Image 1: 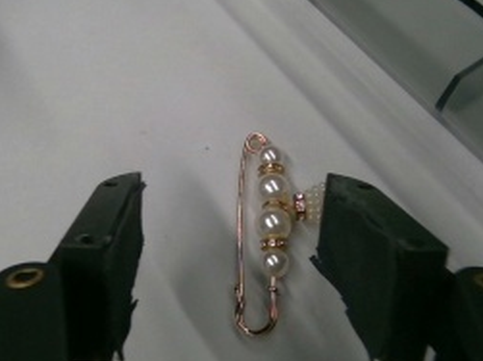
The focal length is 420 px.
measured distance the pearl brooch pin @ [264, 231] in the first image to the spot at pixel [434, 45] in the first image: 78 mm
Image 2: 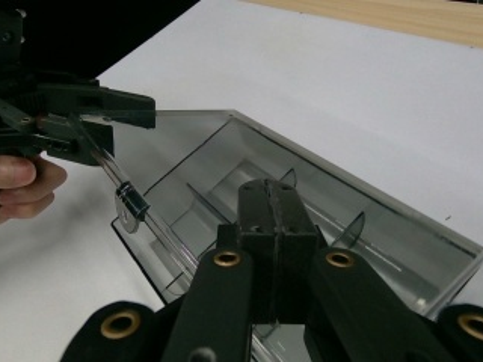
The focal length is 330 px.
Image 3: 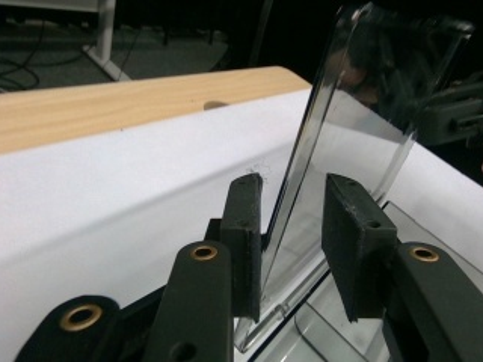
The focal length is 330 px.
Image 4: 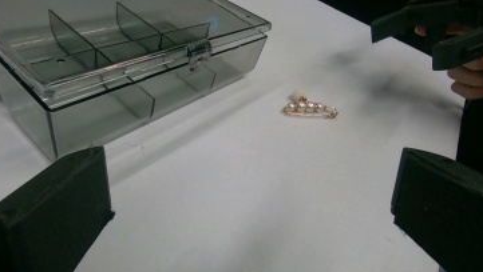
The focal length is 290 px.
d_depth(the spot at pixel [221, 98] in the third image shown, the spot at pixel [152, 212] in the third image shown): 198 mm
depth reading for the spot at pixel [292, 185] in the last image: 200 mm
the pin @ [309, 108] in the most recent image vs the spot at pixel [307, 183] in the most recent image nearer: The spot at pixel [307, 183] in the most recent image
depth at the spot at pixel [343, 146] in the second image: 265 mm
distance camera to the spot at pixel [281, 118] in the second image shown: 307 mm
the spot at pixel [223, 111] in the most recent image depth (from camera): 232 mm
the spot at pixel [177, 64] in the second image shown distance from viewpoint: 432 mm
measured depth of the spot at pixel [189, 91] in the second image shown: 385 mm
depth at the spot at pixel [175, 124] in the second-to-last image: 310 mm
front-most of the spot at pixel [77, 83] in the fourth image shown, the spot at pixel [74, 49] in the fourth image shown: The spot at pixel [77, 83] in the fourth image shown
